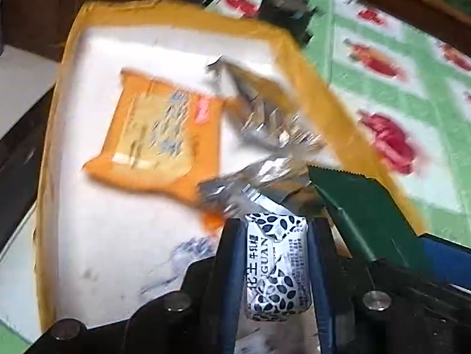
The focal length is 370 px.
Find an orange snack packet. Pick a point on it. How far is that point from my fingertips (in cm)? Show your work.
Where the fingertips would meet: pixel (275, 228), depth ≈ 13.1 cm
Orange snack packet: pixel (160, 143), depth ≈ 20.4 cm
Forward = object depth − fingertip depth = 20.4 − 13.1 = 7.3 cm
Right of the fingertips ≈ -6.6 cm
Down from the fingertips ≈ -2.8 cm
Distance = √(forward² + right² + down²) = √(7.3² + (-6.6)² + (-2.8)²) = 10.2 cm
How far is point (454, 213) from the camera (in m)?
0.295
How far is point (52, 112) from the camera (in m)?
0.163
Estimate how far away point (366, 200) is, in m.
0.157
